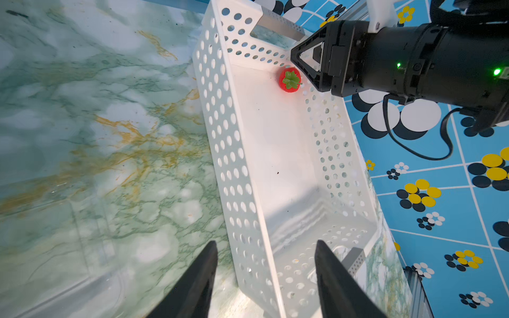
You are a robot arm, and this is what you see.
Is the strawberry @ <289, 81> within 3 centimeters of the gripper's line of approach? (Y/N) N
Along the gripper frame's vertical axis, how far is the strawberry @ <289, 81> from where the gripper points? up 4.8 centimeters
